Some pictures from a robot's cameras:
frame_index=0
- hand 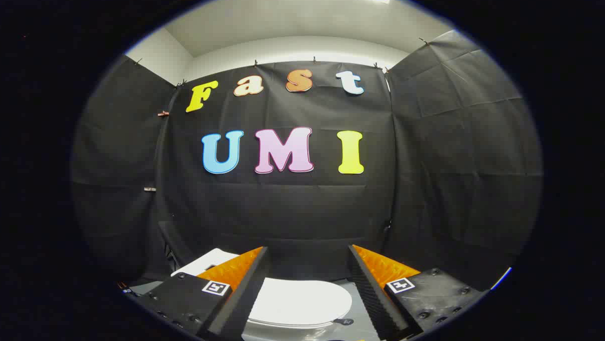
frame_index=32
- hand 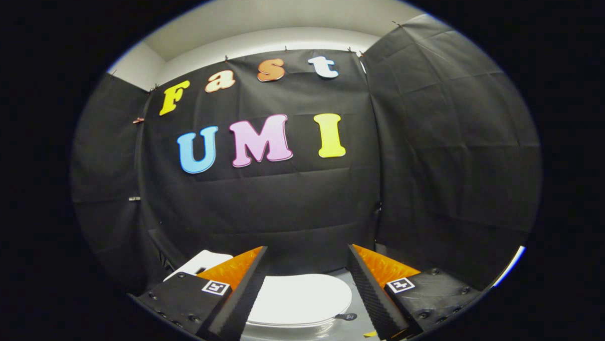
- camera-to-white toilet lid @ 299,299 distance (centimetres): 39.0
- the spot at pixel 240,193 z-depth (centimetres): 82.7
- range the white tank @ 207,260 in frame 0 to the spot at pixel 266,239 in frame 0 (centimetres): 41.3
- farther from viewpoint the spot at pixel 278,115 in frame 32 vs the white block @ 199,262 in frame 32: spot at pixel 278,115 in frame 32
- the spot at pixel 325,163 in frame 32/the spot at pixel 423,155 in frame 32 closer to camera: spot at pixel 423,155 in frame 32
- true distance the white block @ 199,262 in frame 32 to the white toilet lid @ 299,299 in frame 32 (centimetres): 40.6
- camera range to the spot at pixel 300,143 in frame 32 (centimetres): 87.8
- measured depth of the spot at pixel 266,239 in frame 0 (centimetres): 84.3
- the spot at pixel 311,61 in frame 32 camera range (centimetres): 92.6
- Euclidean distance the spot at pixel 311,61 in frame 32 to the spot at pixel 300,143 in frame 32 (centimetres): 74.5
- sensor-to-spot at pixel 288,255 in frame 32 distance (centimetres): 81.5
